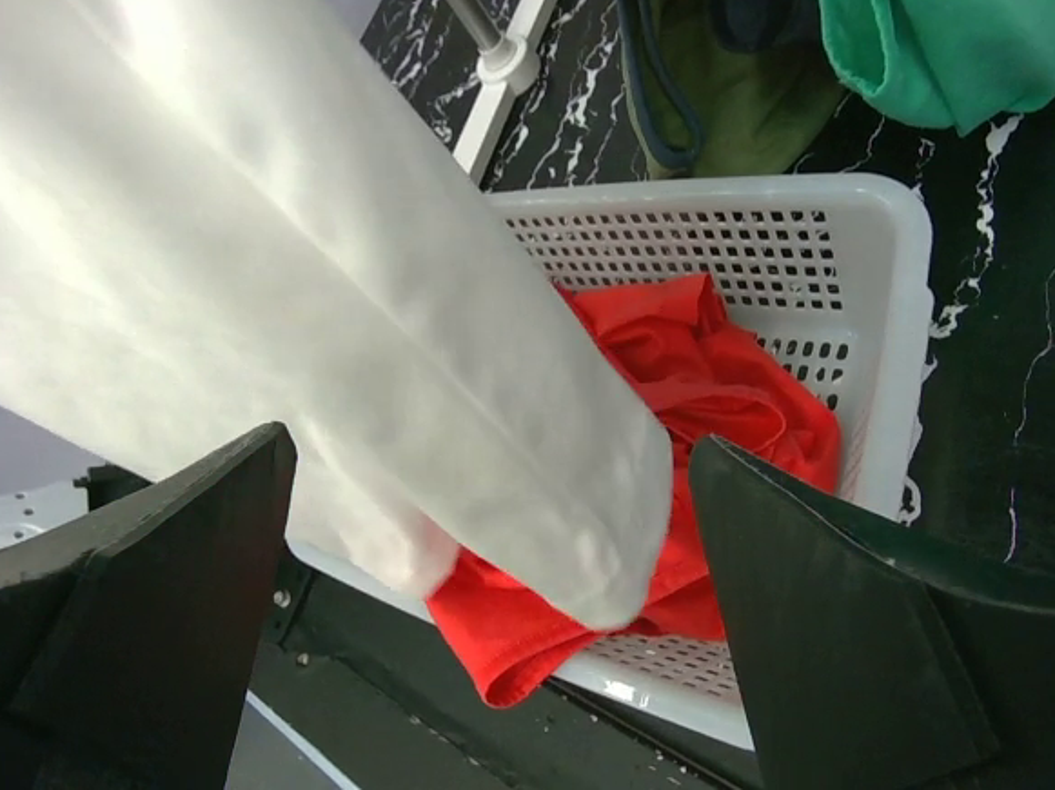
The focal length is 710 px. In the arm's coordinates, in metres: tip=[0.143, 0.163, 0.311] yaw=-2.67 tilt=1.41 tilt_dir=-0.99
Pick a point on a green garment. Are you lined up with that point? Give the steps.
Green garment: pixel (943, 9)
Where the gripper would land if lowered vertically: (815, 632)
Gap right in the picture ~ 0.136 m
Gap up in the picture ~ 0.229 m
Picture right, in the arm's axes = (cos(yaw), sin(yaw)) = (cos(-2.67), sin(-2.67)) = (-0.891, -0.454)
Picture up, in the arm's axes = (-sin(yaw), cos(yaw)) = (0.454, -0.891)
Move = gap right * picture right + gap up * picture up = 0.136 * (-0.891, -0.454) + 0.229 * (0.454, -0.891) = (-0.017, -0.266) m
Goal = tip + move = (0.143, 0.163) + (-0.017, -0.266) = (0.126, -0.103) m
Distance to move = sqrt((-0.017)**2 + (-0.266)**2) = 0.267 m
Lined up (within 0.02 m)? 0.267 >= 0.02, so no
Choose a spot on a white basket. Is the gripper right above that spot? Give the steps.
White basket: pixel (818, 258)
Where the gripper would land if lowered vertically: (815, 632)
Gap right in the picture ~ 0.054 m
Gap up in the picture ~ 0.180 m
Picture right, in the arm's axes = (cos(yaw), sin(yaw)) = (cos(-2.67), sin(-2.67)) = (-0.891, -0.454)
Picture up, in the arm's axes = (-sin(yaw), cos(yaw)) = (0.454, -0.891)
Move = gap right * picture right + gap up * picture up = 0.054 * (-0.891, -0.454) + 0.180 * (0.454, -0.891) = (0.034, -0.185) m
Goal = tip + move = (0.143, 0.163) + (0.034, -0.185) = (0.177, -0.022) m
Distance to move = sqrt(0.034**2 + (-0.185)**2) = 0.188 m
Lined up (within 0.02 m)? 0.188 >= 0.02, so no
